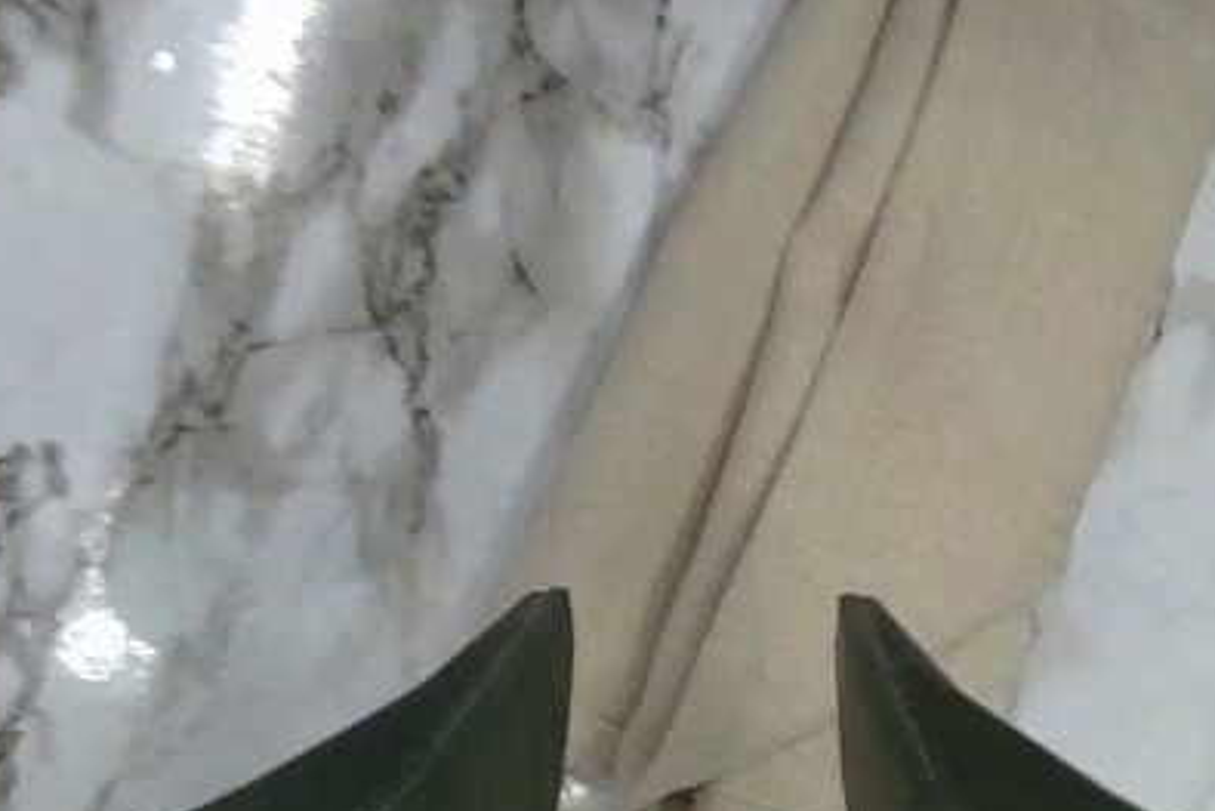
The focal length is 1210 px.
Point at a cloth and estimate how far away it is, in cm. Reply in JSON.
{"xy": [880, 349], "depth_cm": 22.0}
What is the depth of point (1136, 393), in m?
0.269
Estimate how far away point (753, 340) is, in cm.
21.3
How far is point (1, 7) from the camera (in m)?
0.181
